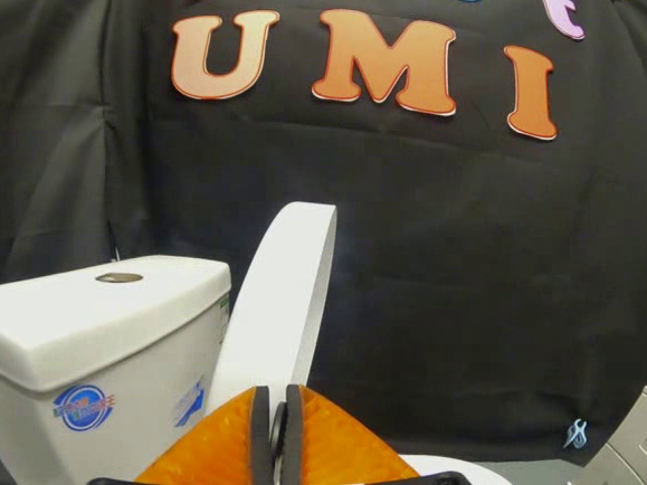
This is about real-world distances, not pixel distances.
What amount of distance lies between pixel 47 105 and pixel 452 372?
1.510 m

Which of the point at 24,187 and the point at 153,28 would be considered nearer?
the point at 24,187

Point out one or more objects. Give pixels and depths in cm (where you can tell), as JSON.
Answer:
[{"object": "round flush button", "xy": [119, 278], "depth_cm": 32.4}, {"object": "white tank", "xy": [77, 361], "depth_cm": 18.6}, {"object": "white toilet lid", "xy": [284, 295]}]

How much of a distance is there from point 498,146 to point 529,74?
1.049ft

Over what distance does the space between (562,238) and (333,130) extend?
2.517ft

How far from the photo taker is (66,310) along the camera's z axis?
215 mm

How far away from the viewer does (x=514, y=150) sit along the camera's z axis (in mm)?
920

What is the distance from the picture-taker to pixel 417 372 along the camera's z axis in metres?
1.013

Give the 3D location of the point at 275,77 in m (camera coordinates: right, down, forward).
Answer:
(-0.126, -0.547, 0.954)

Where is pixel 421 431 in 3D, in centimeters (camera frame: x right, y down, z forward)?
(34.7, 71.1, 103.3)

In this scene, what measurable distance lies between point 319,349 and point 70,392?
2.958 ft

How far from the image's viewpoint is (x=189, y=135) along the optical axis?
3.291ft

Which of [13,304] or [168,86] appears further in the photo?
[168,86]

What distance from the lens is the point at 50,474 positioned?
0.538ft

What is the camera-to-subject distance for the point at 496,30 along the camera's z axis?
879mm

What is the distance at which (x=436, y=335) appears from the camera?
3.268 feet

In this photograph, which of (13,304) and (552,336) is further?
(552,336)

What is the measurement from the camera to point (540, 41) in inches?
34.09
